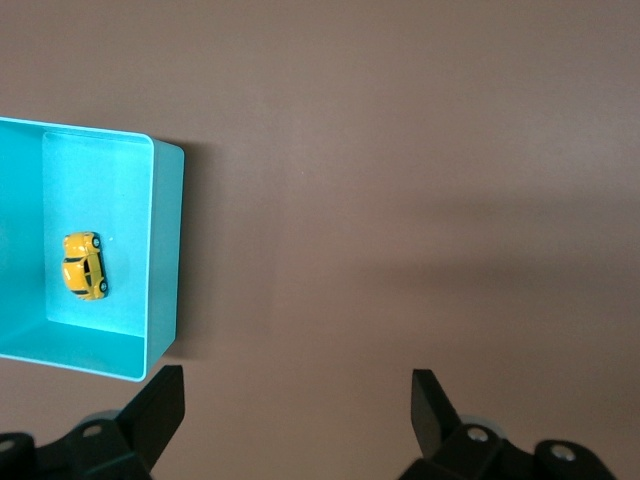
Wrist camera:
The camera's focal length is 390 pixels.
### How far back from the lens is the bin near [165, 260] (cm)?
Approximately 53.3 centimeters.

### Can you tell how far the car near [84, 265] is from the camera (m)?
Approximately 0.566 meters.

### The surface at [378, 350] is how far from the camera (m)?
Approximately 0.570 meters.

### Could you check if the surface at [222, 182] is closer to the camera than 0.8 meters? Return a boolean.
True

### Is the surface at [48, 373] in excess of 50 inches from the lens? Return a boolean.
False

